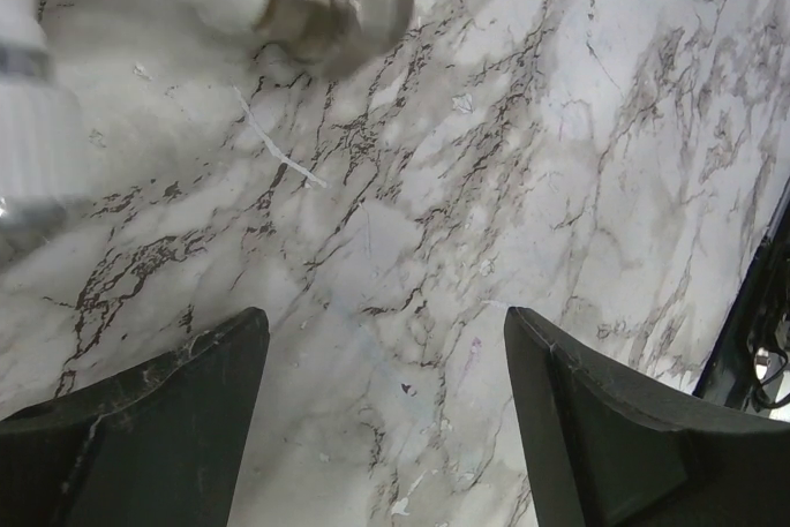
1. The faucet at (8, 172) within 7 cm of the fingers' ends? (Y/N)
N
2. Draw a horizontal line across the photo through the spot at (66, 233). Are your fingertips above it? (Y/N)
N
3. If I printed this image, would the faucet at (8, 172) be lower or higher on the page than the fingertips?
higher
